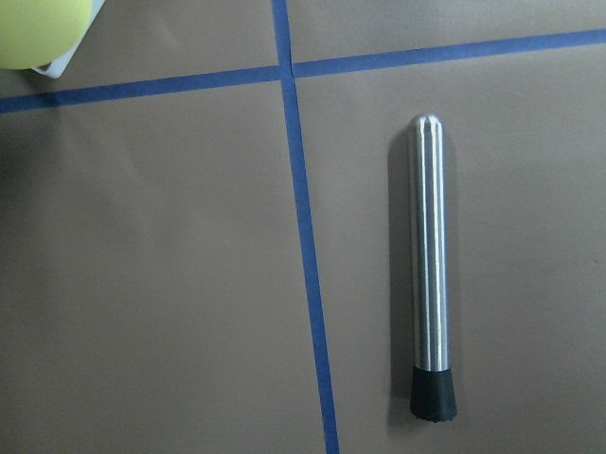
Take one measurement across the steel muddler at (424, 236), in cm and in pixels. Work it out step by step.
True span: about 20.8 cm
Edge pixels: (418, 117), (434, 422)
Span in the image = sqrt((434 - 418)^2 + (422 - 117)^2) = 305 px
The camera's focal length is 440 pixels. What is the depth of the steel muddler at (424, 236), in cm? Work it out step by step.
Depth = focal length * true span / span in the image = 440 * 20.8 / 305 = 30.0 cm
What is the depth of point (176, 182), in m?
0.30
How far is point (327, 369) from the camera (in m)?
0.32
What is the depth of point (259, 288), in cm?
31.5
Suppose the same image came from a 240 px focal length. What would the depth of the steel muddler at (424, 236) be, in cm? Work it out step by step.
Depth = focal length * true span / span in the image = 240 * 20.8 / 305 = 16.4 cm
